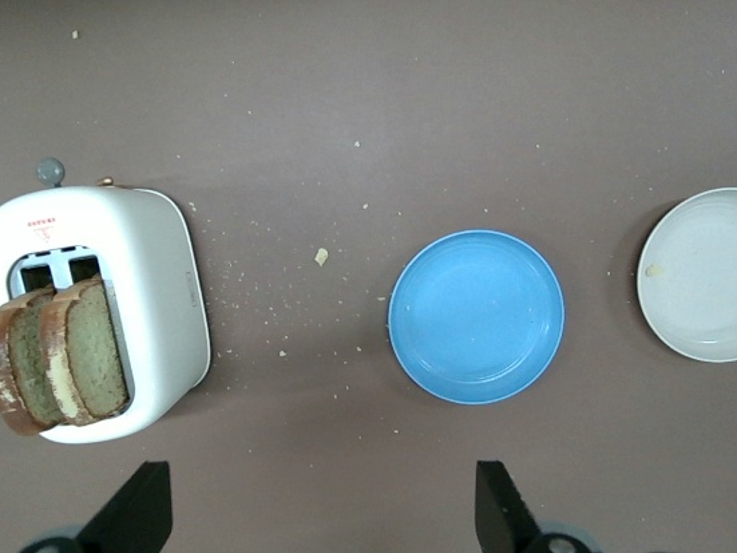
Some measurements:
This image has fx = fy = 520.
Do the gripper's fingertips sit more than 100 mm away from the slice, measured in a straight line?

Yes

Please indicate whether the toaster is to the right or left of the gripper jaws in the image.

Left

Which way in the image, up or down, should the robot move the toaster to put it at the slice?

Down

